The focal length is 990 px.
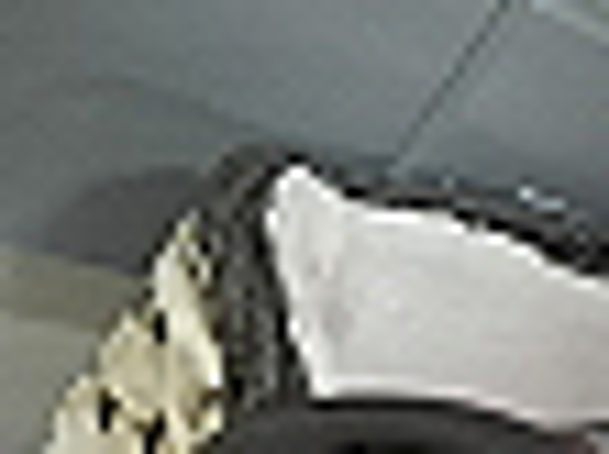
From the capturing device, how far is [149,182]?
261 mm

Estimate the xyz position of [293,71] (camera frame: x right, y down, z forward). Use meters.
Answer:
(-0.002, -0.037, 0.246)

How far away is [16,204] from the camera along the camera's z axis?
0.26m

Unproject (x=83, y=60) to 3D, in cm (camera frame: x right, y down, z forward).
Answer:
(-4.8, -3.7, 23.7)

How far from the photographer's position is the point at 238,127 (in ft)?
0.83

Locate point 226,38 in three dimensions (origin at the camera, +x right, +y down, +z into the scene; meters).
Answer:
(-0.017, -0.043, 0.238)

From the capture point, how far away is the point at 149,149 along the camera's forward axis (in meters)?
0.26

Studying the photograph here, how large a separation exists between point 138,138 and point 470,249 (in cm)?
8.8

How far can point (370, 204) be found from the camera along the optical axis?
0.26m

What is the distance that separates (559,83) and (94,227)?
0.13 m

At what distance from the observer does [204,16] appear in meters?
0.23

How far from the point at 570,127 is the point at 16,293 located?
0.596ft

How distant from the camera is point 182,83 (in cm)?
24.4

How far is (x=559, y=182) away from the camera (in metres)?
0.28

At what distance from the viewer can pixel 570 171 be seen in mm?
277
